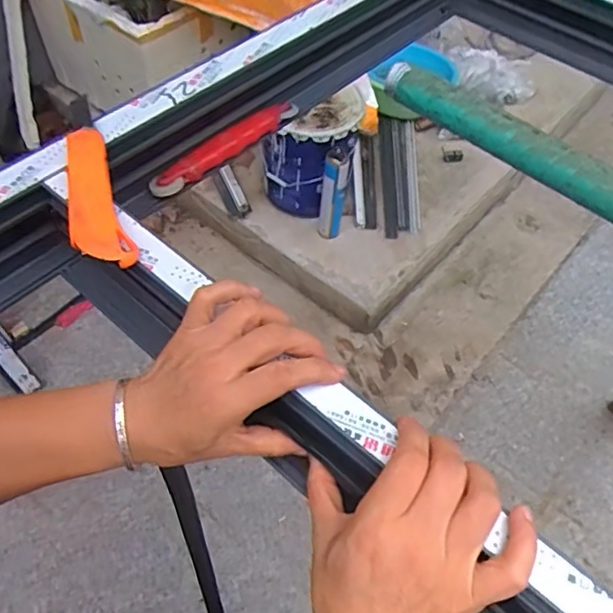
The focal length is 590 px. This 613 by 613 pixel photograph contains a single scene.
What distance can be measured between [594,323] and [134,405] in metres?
1.760

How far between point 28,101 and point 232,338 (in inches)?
91.82

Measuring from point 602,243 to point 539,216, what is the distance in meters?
0.226

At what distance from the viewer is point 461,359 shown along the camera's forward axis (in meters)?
1.708

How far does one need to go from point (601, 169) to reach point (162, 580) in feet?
4.132

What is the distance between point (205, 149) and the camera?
0.582 m

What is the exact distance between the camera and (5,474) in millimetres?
379

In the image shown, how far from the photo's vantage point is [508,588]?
305 mm

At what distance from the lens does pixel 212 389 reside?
1.189 ft

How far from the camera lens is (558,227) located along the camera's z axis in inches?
80.40

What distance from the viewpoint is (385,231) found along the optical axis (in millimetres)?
1772

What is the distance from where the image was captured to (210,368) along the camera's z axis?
36.5 cm

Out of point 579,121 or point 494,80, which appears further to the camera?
point 579,121

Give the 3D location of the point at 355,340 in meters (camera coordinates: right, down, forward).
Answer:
(0.142, 0.099, 1.716)

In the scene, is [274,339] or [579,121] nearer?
[274,339]

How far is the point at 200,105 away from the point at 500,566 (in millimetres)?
469

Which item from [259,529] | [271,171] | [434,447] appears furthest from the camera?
[271,171]

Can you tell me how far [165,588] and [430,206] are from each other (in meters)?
1.275

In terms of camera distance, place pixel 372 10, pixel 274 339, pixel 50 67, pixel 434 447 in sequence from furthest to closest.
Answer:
pixel 50 67 > pixel 372 10 > pixel 274 339 > pixel 434 447

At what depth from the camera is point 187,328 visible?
389 mm

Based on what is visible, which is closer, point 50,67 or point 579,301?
point 579,301

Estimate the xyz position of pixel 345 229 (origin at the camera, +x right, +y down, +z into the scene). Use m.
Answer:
(0.120, -0.238, 1.815)

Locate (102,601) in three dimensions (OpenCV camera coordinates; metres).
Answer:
(-0.469, 0.677, 1.348)
